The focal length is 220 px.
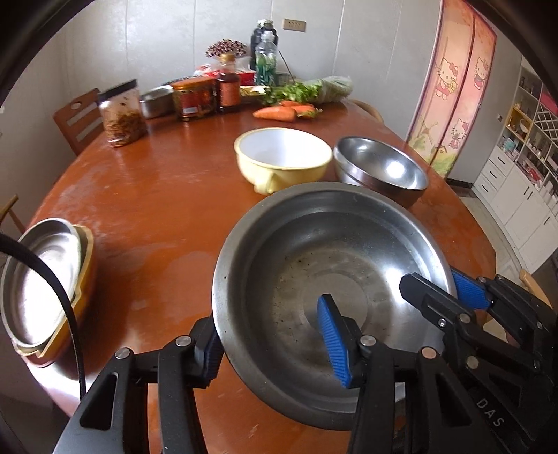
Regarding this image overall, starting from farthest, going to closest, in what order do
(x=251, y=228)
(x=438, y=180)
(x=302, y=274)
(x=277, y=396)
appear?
(x=438, y=180) > (x=302, y=274) > (x=251, y=228) > (x=277, y=396)

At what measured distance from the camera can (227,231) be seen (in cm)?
20.7

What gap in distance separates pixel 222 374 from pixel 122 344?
3.45 inches

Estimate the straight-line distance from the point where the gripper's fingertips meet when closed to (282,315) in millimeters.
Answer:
12

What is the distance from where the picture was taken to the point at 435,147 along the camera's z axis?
1424 millimetres

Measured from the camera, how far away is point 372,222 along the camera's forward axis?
146 millimetres

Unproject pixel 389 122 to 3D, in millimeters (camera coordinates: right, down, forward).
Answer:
(833, -902, 1242)

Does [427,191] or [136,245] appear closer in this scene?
[136,245]

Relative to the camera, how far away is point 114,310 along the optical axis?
142 mm

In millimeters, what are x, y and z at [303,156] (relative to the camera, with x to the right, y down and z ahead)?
(36, -116, 266)

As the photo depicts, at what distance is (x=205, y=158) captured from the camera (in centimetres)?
29.3

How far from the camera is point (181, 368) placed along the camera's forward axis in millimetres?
61

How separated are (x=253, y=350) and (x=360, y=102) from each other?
998mm

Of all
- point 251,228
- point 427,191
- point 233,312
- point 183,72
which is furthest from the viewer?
point 183,72

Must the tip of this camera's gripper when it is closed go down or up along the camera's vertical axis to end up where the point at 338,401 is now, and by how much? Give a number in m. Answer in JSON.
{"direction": "down", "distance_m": 0.040}

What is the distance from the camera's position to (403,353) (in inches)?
2.73

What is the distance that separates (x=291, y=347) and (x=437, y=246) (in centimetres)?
12.1

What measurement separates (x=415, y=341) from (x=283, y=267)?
4.17 inches

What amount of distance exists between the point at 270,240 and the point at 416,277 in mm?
94

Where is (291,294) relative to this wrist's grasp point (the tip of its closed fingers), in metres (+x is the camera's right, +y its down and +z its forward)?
(0.010, -0.001, 0.010)

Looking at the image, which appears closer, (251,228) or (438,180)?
(251,228)

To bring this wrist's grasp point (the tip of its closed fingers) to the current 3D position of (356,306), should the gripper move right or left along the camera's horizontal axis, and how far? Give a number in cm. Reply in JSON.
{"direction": "right", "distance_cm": 5.7}

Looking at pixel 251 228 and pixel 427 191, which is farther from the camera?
pixel 427 191

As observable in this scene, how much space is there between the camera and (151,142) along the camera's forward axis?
33.5cm

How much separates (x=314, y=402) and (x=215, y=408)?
0.262 feet

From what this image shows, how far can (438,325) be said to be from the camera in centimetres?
8.7

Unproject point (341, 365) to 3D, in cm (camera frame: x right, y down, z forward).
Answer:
(2.6, 4.8, 7.2)
